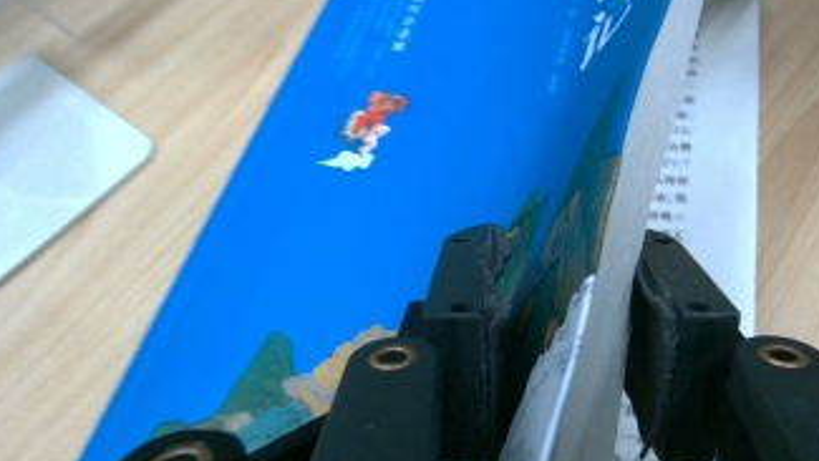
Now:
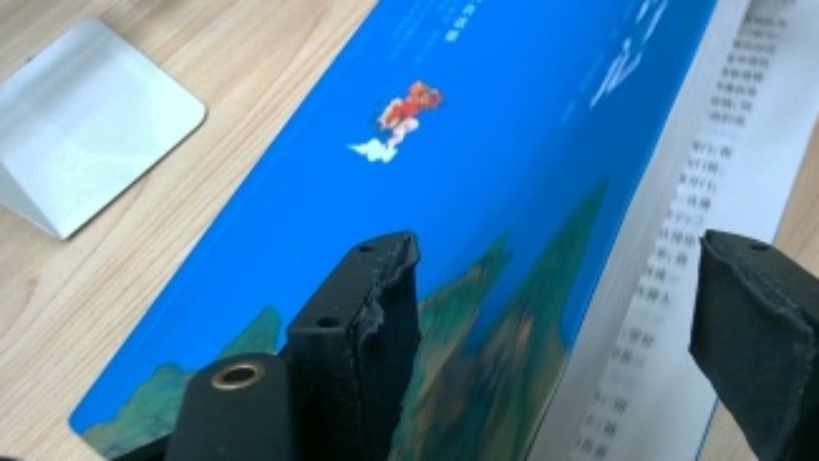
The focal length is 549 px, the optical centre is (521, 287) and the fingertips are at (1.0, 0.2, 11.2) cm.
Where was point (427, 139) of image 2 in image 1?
[400, 143]
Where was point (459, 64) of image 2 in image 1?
[414, 67]
